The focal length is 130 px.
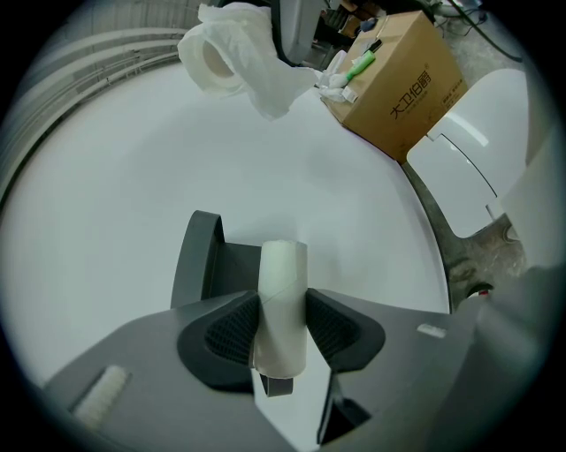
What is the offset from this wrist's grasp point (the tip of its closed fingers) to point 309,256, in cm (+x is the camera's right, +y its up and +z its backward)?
(3.3, 0.4, -9.4)

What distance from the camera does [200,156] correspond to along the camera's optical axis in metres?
0.21

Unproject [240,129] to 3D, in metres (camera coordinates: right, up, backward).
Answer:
(-0.106, 0.231, -0.271)

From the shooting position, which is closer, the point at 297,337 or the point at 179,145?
the point at 297,337

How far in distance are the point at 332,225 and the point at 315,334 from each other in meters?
0.19

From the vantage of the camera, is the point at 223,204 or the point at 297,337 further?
the point at 223,204

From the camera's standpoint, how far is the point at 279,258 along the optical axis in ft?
0.31

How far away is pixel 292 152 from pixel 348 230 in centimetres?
21.6

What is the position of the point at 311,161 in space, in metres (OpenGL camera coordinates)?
(0.066, 0.150, -0.295)

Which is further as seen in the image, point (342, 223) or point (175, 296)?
point (342, 223)

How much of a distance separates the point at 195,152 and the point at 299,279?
284 mm

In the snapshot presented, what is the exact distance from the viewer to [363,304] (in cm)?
6.1

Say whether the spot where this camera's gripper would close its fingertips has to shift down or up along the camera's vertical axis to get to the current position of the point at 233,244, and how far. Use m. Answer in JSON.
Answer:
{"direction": "up", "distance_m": 0.026}

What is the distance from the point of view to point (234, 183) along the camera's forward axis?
0.21 metres

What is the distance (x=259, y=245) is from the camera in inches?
7.33

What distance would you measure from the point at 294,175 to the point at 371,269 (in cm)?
25.1

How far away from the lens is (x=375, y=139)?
50.6 cm

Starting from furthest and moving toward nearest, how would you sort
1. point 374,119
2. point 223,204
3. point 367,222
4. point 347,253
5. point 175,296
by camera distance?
point 374,119
point 367,222
point 347,253
point 223,204
point 175,296

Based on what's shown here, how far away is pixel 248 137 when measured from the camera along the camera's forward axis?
0.27 metres

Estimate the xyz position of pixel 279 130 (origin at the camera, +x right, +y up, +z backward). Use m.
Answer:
(-0.011, 0.255, -0.313)

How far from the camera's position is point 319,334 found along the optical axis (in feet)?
0.24

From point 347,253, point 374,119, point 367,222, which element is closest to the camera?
point 347,253

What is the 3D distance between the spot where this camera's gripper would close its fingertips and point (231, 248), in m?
0.10

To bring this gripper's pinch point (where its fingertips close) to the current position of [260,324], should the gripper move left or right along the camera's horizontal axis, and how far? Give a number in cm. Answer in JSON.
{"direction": "left", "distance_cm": 2.6}

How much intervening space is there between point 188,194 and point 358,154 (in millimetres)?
517

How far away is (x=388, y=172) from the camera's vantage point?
45.1 cm
